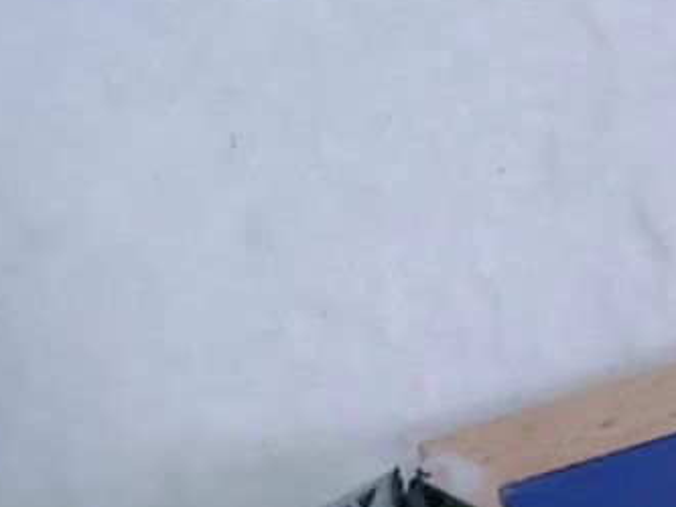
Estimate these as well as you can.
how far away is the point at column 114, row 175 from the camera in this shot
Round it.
6 inches.
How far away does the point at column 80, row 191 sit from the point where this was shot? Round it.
6 inches.
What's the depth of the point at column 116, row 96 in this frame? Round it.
7 inches.
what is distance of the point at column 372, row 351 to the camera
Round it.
6 inches.
